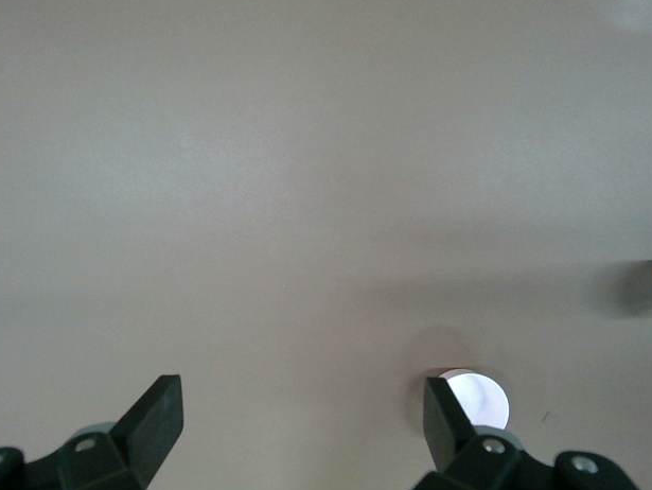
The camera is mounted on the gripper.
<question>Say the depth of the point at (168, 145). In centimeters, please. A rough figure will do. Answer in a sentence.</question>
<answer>The estimated depth of the point at (168, 145) from the camera is 58 cm.</answer>
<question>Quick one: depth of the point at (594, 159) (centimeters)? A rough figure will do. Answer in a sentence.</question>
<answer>The distance between the lens and the point at (594, 159) is 59 cm.</answer>
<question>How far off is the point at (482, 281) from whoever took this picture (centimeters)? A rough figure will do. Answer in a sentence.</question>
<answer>From where the picture was taken, the point at (482, 281) is about 61 cm away.</answer>
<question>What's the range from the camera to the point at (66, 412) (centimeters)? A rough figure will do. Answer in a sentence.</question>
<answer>Seen from the camera, the point at (66, 412) lies at a depth of 63 cm.</answer>
